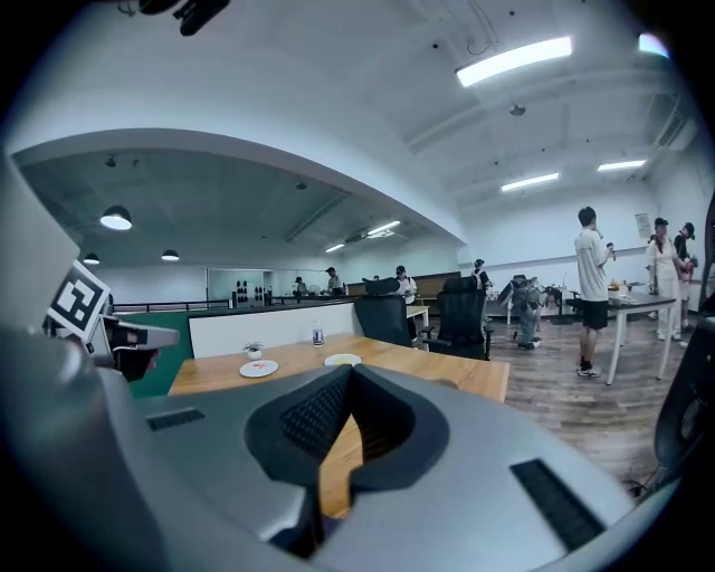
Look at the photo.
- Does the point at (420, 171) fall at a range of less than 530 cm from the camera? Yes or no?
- yes
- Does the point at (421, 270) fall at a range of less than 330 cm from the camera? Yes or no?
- no
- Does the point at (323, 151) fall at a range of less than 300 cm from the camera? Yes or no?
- yes
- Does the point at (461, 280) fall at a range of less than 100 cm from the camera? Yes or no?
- no
